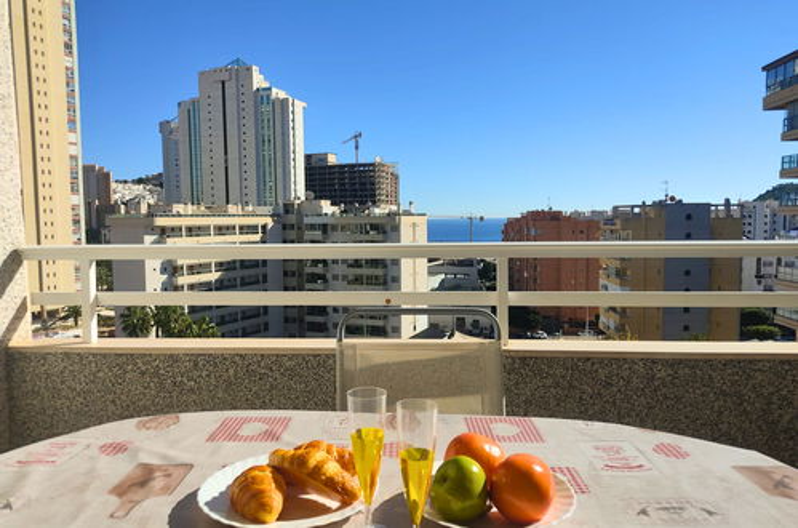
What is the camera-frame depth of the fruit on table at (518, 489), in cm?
69.8
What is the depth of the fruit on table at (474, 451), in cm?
76.8
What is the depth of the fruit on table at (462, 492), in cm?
69.4
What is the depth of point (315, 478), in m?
0.741
